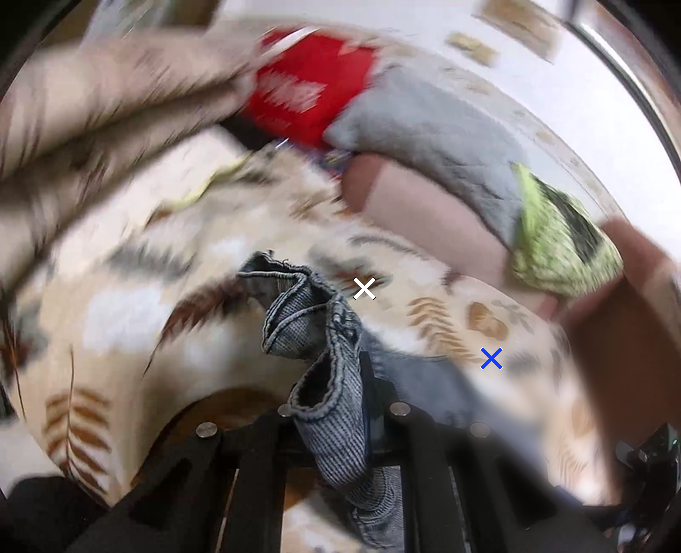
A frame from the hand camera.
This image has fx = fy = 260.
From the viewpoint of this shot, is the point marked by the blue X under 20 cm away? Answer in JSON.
{"value": false}
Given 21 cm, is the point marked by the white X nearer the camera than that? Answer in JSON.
{"value": false}
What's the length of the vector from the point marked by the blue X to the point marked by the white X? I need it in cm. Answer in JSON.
{"value_cm": 25.4}
